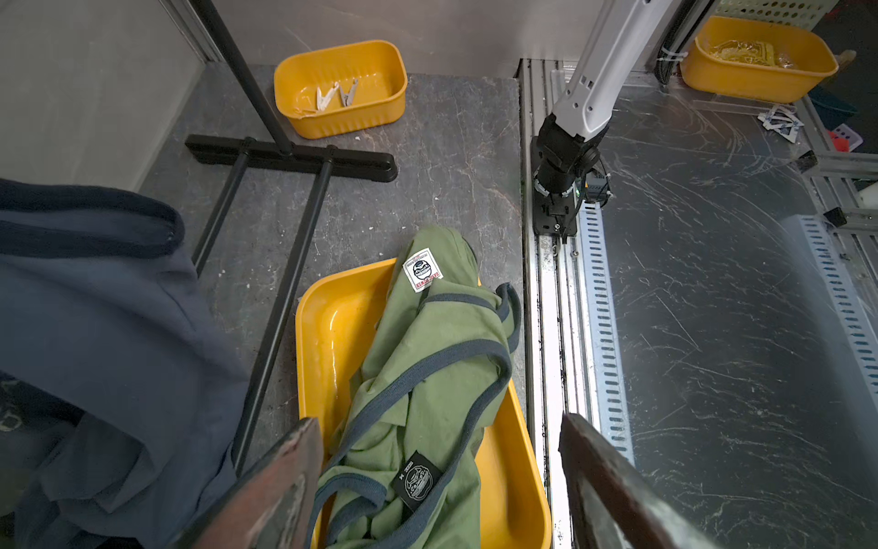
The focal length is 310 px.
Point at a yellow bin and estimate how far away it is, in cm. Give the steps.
Pixel: (370, 61)
Opposite edges: (333, 47), (349, 131)
Span in pixels = √((349 − 333)² + (131 − 47)²) = 86 px
Actual span ≈ 17.8 cm
Depth = focal length × actual span ÷ span in pixels = 310 × 17.8 ÷ 86 = 64.2 cm
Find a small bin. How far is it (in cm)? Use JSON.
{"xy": [775, 84], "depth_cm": 59.4}
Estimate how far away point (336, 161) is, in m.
0.551
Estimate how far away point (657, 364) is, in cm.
44.1
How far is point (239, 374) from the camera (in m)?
0.364
